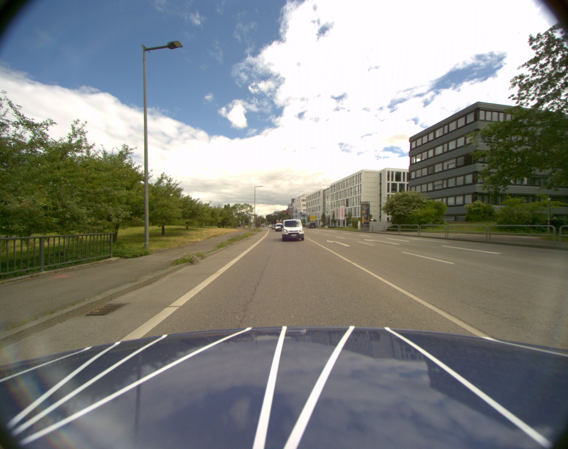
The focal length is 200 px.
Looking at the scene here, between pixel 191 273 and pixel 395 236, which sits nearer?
pixel 191 273

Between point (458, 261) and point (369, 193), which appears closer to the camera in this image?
point (458, 261)

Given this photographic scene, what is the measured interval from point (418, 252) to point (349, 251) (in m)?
3.41

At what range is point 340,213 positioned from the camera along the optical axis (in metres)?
59.3

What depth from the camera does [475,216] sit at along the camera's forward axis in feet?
90.6

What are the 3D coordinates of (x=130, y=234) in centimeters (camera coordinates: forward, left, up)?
(2416, 1871, -88)

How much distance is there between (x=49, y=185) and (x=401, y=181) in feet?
233

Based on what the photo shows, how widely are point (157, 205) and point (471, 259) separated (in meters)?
18.6

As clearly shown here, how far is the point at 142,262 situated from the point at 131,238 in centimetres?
1516

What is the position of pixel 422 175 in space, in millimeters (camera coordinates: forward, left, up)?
(41734, -28828, 10650)

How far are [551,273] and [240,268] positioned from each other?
32.1 feet

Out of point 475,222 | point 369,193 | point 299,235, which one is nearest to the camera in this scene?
point 299,235

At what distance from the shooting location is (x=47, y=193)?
277 inches

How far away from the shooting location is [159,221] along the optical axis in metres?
14.2

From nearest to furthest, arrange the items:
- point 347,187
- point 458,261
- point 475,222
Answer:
point 458,261, point 475,222, point 347,187

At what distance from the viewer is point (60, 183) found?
25.4ft

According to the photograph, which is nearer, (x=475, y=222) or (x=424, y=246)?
(x=424, y=246)

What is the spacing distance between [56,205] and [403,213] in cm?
2989

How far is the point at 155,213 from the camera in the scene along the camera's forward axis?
13972mm

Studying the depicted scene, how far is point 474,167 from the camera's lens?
32165 mm

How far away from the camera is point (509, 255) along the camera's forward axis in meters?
8.80

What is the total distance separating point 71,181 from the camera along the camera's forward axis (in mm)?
7922

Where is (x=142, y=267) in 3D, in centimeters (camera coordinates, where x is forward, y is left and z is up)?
(753, 540, -153)
